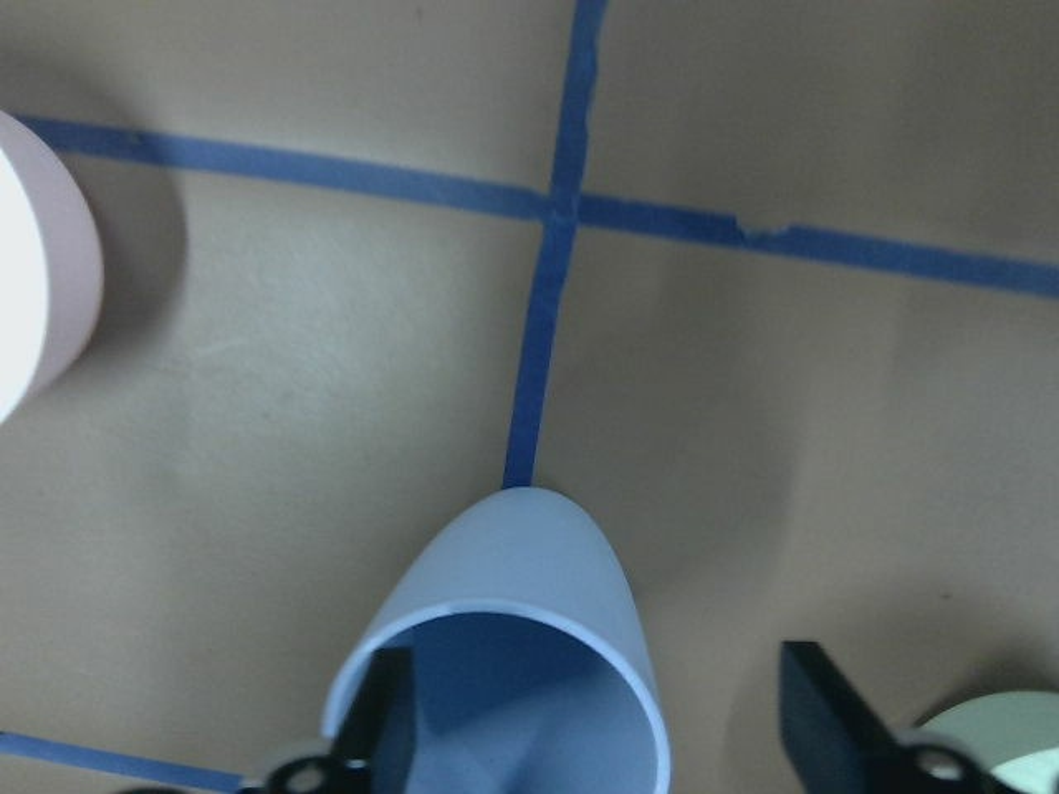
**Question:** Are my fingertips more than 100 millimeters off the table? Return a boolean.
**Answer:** true

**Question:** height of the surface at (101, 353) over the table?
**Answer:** 0 millimeters

